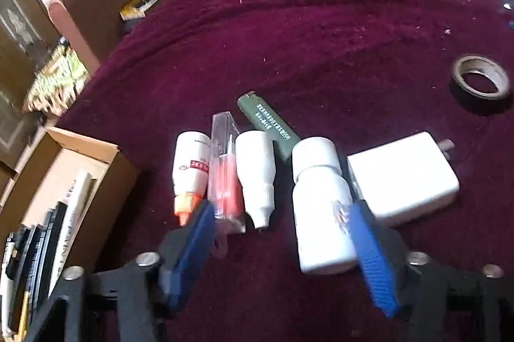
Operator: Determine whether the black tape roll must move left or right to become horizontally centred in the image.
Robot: left
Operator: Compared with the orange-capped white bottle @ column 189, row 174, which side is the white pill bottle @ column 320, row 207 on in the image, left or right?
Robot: right
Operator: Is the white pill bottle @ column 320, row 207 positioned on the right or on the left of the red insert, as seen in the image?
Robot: right
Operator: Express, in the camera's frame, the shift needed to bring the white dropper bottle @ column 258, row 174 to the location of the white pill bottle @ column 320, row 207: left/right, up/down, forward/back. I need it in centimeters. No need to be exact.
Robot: right 4, down 1 and back 3
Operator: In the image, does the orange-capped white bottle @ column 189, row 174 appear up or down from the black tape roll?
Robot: down
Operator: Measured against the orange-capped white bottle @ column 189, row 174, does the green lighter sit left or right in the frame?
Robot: right
